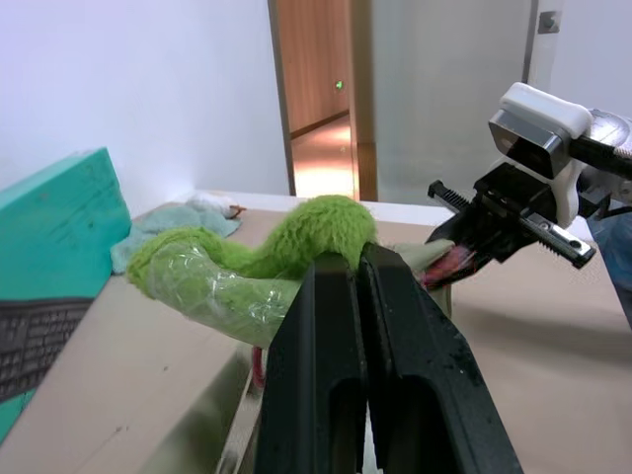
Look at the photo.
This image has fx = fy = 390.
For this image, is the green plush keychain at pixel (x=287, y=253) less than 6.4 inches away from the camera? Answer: Yes.
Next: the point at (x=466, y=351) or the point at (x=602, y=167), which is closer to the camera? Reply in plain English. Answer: The point at (x=466, y=351), by the look of it.
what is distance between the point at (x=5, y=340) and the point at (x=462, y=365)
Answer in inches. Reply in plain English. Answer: ~15.8 inches
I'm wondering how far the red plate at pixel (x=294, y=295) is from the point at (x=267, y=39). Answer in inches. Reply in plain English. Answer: I can't tell, because I don't see any red plate.
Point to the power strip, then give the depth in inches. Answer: I don't see a power strip.
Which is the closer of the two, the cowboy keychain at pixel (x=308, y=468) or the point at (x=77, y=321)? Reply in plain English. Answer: I can't find the cowboy keychain in this picture.
